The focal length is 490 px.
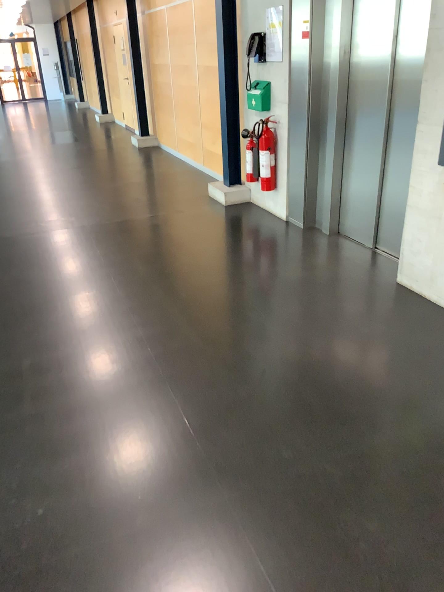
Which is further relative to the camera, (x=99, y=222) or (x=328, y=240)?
(x=99, y=222)

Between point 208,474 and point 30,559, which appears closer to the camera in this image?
point 30,559

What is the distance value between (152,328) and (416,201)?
181 cm

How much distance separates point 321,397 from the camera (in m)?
2.33

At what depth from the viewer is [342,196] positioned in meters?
4.21

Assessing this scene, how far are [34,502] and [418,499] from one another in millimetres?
1424

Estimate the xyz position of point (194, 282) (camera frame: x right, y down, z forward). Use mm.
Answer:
(-194, -54, 3578)

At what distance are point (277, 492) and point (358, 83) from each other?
3.09 m

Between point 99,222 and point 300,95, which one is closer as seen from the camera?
point 300,95

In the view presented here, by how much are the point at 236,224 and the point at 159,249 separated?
869 mm

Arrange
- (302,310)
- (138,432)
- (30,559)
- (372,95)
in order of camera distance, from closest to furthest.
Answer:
(30,559)
(138,432)
(302,310)
(372,95)

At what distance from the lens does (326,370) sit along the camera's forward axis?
8.32ft

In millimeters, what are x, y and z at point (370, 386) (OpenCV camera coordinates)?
(723, 469, 2393)

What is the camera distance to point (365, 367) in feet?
8.32

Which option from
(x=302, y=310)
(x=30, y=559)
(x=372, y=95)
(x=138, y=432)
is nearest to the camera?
(x=30, y=559)

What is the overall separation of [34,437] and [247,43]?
391 centimetres

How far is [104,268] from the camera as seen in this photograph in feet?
12.7

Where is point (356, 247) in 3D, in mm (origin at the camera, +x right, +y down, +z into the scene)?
(1116, -348, 4074)

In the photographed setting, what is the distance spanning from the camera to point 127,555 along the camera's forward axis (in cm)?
164

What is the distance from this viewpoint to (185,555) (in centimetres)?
163

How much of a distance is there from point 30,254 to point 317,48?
2.89m

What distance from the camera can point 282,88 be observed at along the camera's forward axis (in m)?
4.35

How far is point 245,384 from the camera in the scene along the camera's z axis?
247 cm
